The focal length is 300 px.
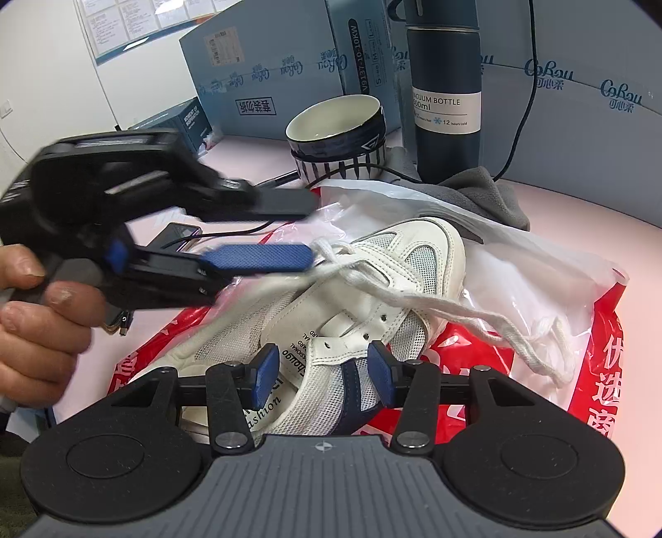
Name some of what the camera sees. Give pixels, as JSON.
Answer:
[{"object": "bag", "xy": [587, 372]}, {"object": "lace", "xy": [435, 301]}, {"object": "pink desk", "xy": [587, 219]}]

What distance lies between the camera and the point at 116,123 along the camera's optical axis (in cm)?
145.7

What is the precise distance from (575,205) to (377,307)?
11.89 inches

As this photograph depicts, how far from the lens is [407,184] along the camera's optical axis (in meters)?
0.276

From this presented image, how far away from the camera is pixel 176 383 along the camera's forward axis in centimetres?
7.9

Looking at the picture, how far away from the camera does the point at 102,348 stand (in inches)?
9.90

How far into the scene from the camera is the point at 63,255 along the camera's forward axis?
0.117 metres

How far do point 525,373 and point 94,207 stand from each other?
0.813ft

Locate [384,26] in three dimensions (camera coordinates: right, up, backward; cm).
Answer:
(9.4, 37.1, -34.0)

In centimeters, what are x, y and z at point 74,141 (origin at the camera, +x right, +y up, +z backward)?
(-11.0, 6.0, -9.4)

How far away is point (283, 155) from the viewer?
46.9cm

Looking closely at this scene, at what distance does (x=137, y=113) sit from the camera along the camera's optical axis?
153.4 cm

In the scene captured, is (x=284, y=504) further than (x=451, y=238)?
No

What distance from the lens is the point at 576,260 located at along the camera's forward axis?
0.580ft

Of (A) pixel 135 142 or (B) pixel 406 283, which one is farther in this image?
(B) pixel 406 283

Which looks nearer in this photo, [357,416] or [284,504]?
[284,504]

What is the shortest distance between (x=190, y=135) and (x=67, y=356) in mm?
567

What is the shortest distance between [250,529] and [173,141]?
116mm
